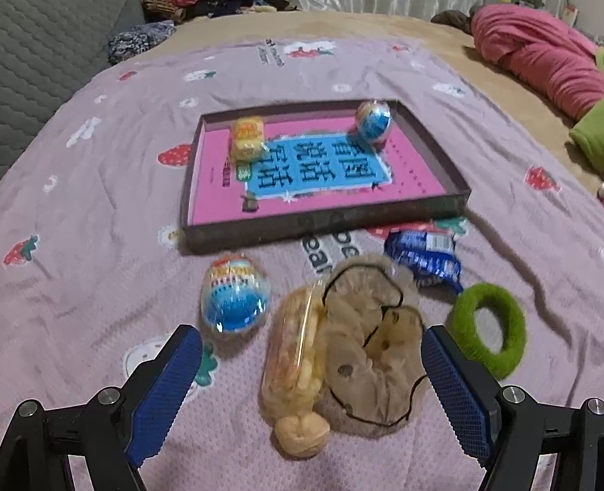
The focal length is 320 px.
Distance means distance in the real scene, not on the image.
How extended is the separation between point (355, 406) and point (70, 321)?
256mm

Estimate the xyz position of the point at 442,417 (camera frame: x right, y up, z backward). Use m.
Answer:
(0.094, -0.118, -0.181)

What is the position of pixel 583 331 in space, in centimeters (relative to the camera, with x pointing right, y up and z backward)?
(26.3, -8.3, -20.6)

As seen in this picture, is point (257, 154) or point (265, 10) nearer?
point (257, 154)

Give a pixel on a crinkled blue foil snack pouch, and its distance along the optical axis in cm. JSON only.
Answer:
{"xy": [423, 255], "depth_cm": 25.7}

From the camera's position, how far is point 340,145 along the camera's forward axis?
0.412 meters

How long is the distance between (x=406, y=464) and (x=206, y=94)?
0.596 metres

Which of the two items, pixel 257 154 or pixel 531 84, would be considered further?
pixel 531 84

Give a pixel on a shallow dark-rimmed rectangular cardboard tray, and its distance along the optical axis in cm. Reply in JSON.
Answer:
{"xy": [428, 141], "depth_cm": 38.9}

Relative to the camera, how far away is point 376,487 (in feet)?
0.506

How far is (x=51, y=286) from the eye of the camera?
0.258 m

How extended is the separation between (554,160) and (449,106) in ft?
0.710

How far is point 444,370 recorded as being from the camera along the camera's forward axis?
90 mm

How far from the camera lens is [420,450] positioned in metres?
0.167

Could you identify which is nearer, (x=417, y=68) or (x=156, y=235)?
(x=156, y=235)

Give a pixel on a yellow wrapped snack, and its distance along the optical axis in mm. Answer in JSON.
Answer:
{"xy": [248, 137], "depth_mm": 380}

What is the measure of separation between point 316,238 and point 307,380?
0.159 meters

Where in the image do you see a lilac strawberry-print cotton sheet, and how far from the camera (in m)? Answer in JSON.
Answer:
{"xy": [76, 208], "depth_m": 0.335}

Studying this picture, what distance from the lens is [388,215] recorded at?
31.4 centimetres

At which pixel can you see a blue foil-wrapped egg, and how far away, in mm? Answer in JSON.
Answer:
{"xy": [372, 121], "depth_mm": 378}

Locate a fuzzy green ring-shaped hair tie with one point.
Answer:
(490,327)

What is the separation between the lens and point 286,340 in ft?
0.661

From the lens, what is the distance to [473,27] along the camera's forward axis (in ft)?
2.554
